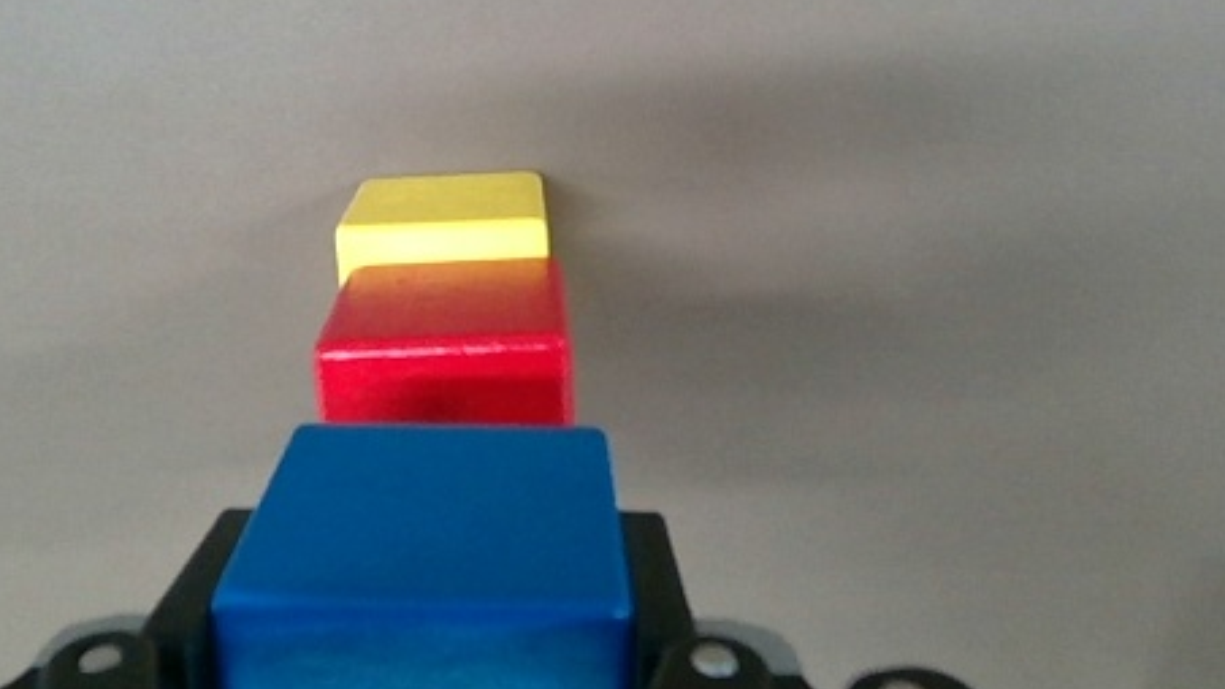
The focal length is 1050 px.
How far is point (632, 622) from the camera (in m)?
0.12
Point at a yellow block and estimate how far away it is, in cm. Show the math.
Location: (405, 218)
Edges: (336, 234), (543, 206)
Size in pixels = √((543 - 336)² + (234 - 206)²) = 209 px
Physical size ≈ 4.9 cm
Depth = focal length · physical size / size in pixels = 1050 · 4.9 / 209 = 24.6 cm
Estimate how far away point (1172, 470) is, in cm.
31.5
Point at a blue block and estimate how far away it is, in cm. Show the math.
Location: (421, 603)
Edges: (215, 630), (630, 630)
Size in pixels = 630 - 215 = 415 px
Physical size ≈ 4.8 cm
Depth = focal length · physical size / size in pixels = 1050 · 4.8 / 415 = 12.1 cm
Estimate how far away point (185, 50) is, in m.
0.28
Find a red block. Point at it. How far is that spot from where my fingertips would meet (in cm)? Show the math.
Where the fingertips would meet: pixel (447, 570), depth ≈ 16.4 cm
Red block: pixel (445, 340), depth ≈ 19.9 cm
Ahead = object depth - fingertip depth = 19.9 - 16.4 = 3.5 cm
Right of the fingertips ≈ -0.3 cm
Down from the fingertips ≈ -3.1 cm
Straight-line distance = √(ahead² + right² + down²) = √(3.5² + (-0.3)² + (-3.1)²) = 4.7 cm
